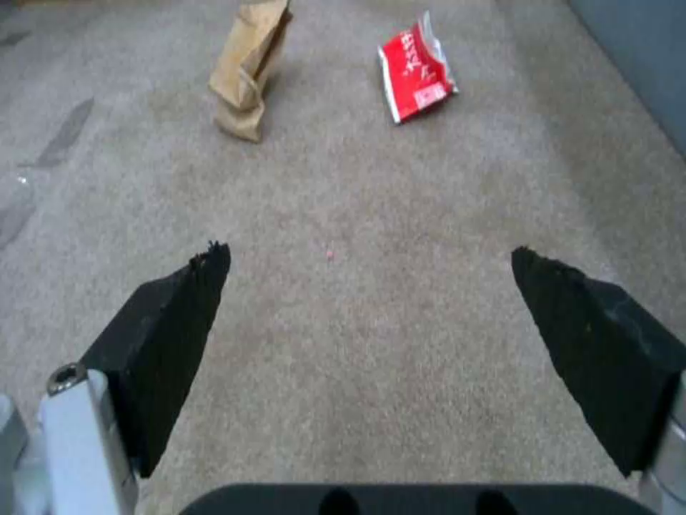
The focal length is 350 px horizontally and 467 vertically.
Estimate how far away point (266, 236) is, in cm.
37.3
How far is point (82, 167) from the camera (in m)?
0.464
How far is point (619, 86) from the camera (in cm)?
47.9
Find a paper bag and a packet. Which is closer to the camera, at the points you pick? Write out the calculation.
Paper bag: pixel (249, 69), depth: about 44.7 cm
Packet: pixel (416, 69), depth: about 49.9 cm
Comparison: 44.7 < 49.9
Closer: paper bag
